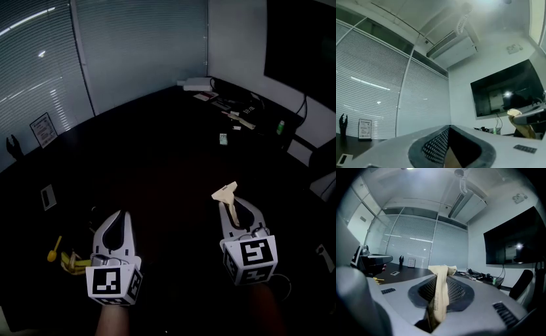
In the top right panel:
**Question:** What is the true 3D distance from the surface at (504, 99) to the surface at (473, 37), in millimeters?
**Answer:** 1936

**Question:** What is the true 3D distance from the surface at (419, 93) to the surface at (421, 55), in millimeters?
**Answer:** 980

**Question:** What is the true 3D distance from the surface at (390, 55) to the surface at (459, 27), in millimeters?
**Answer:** 1360

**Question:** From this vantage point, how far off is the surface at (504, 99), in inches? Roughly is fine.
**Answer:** 36

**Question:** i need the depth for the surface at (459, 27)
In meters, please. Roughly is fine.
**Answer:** 1.15

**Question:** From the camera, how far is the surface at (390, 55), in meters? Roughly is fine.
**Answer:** 1.14

